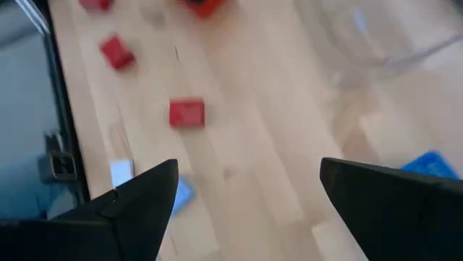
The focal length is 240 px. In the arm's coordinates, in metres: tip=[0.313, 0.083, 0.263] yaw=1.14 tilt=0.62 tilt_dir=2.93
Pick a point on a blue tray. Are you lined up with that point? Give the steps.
Blue tray: at (430, 165)
Spot straight below the gripper: (264, 182)
Gap right in the image: about 0.221 m
Gap up in the image: about 0.020 m
Image right, in the arm's axes = (cos(yaw), sin(yaw)) = (cos(1.14), sin(1.14)) = (0.418, 0.909)
Image up, in the arm's axes = (-sin(yaw), cos(yaw)) = (-0.909, 0.418)
Move = gap right * image right + gap up * image up = 0.221 * (0.418, 0.909) + 0.020 * (-0.909, 0.418) = (0.074, 0.209) m
Goal = tip + move = (0.313, 0.083) + (0.074, 0.209) = (0.387, 0.292) m
Distance to move = sqrt(0.074^2 + 0.209^2) = 0.222 m
Lined up (within 0.02 m)? 0.222 >= 0.02, so no
